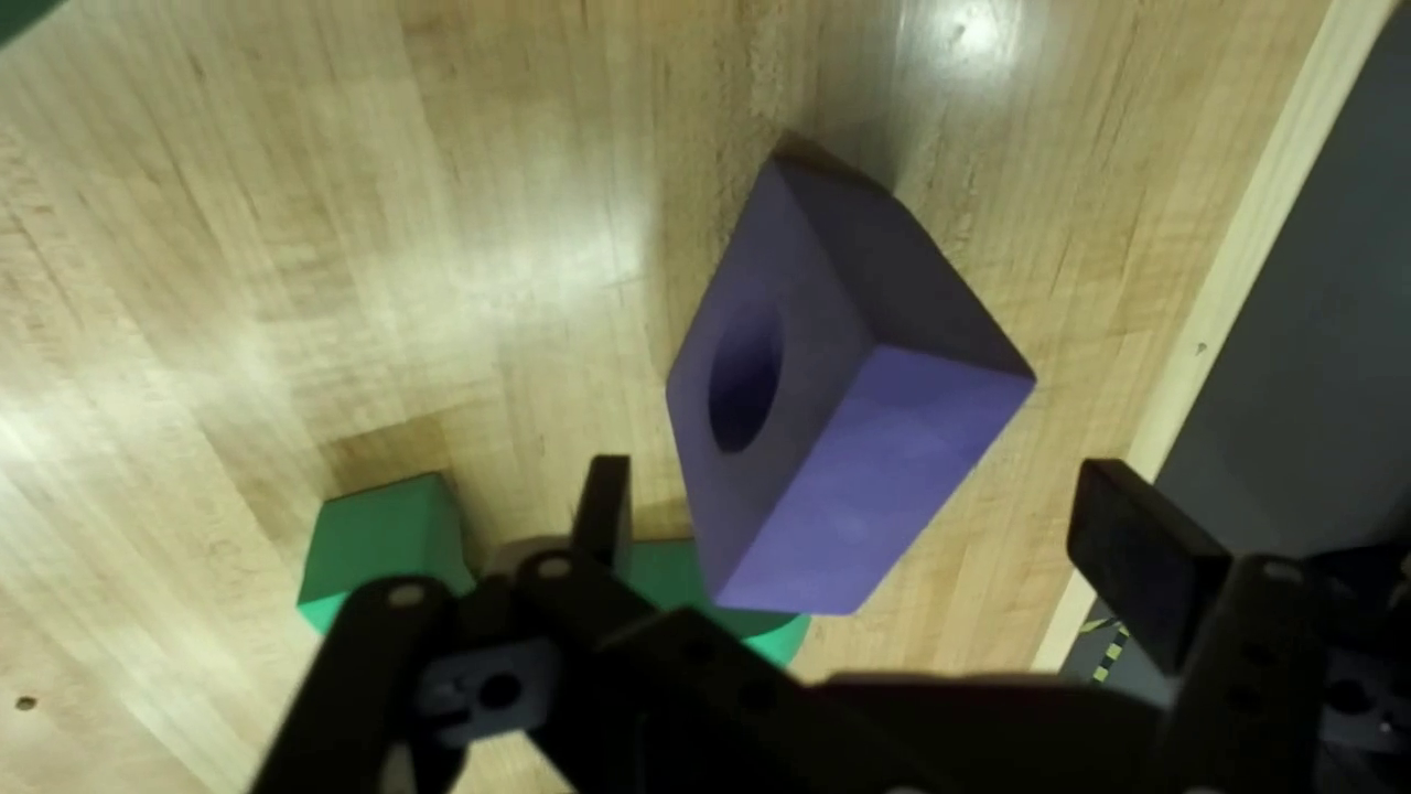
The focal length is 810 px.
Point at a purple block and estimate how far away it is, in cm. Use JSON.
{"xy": [850, 384], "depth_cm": 14.4}
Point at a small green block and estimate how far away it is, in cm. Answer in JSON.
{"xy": [384, 527], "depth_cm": 22.7}
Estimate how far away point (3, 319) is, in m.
0.187
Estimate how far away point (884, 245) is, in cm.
17.1
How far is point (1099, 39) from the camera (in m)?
0.192
